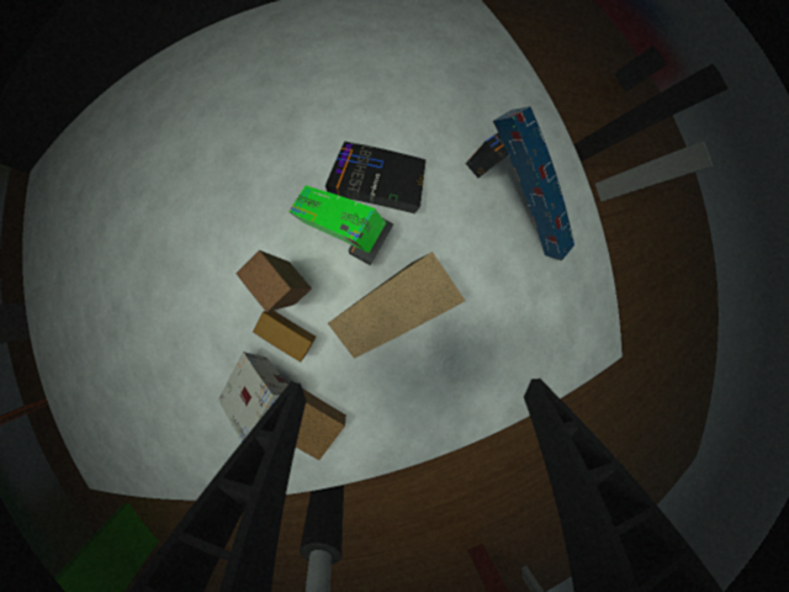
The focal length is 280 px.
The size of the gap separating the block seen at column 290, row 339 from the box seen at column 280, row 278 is 2.3 cm.
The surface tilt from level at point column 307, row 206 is 28°.
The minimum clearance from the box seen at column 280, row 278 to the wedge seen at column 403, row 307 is 5.1 cm.
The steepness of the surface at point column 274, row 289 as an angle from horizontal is 0°.
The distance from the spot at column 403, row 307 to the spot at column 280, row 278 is 14.7 cm.
